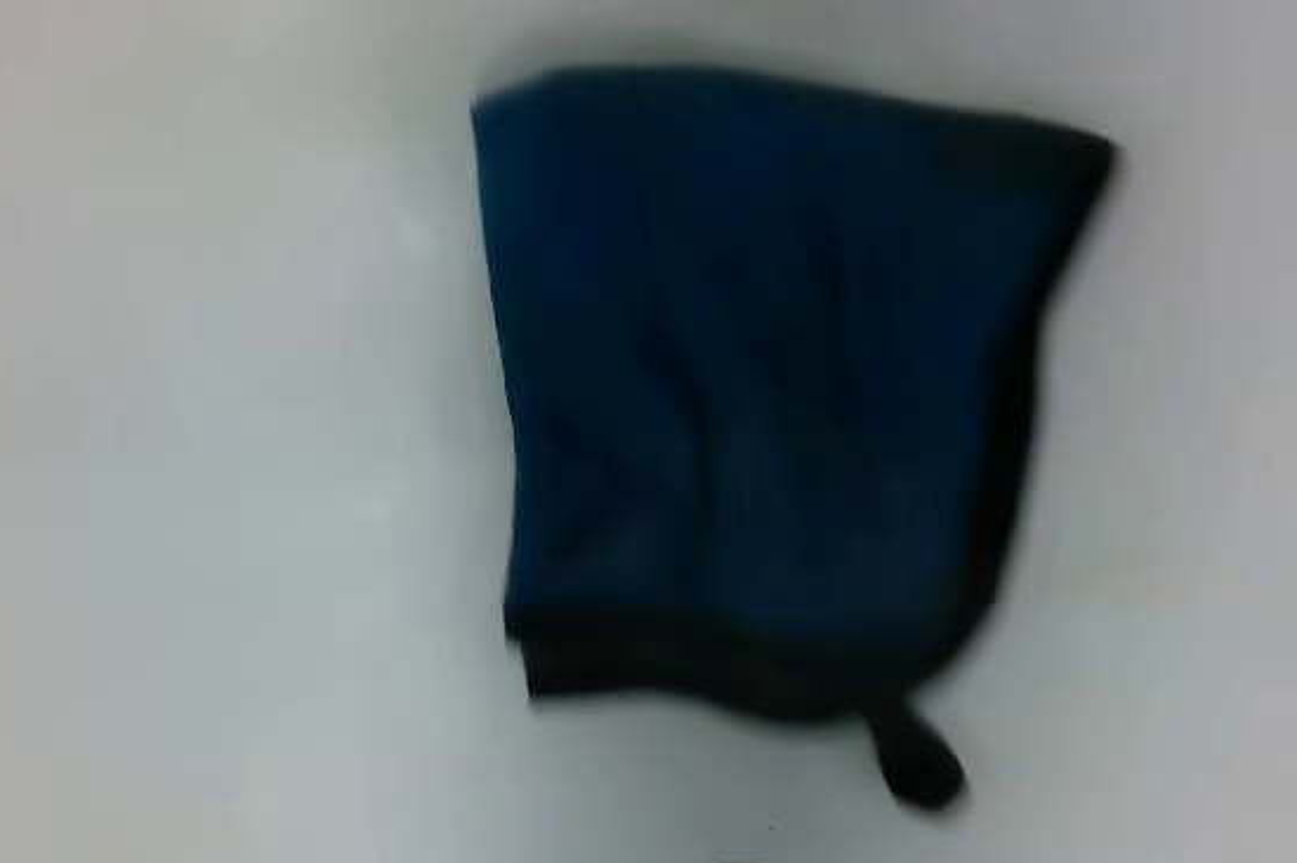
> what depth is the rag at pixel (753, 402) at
269 mm
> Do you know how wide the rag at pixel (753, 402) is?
107 mm
